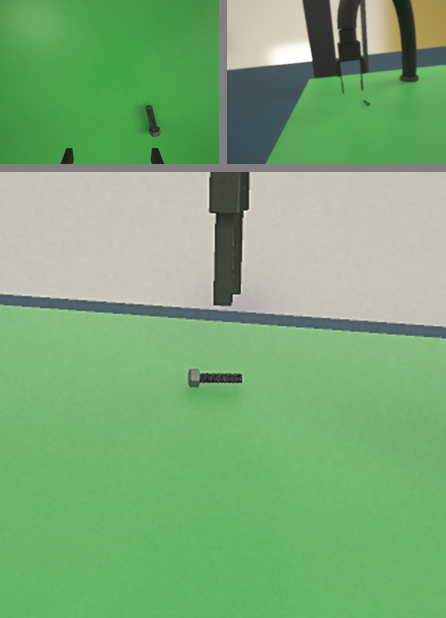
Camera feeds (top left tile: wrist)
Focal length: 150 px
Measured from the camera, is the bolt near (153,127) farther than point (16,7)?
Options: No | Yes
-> Yes
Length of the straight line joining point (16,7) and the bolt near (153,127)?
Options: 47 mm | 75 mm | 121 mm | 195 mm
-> 195 mm
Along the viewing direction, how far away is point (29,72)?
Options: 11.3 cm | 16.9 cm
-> 16.9 cm
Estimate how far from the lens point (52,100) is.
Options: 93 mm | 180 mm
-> 180 mm
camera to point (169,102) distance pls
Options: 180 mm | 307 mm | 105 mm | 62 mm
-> 180 mm
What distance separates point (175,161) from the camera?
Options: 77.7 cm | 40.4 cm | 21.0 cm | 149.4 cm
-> 21.0 cm
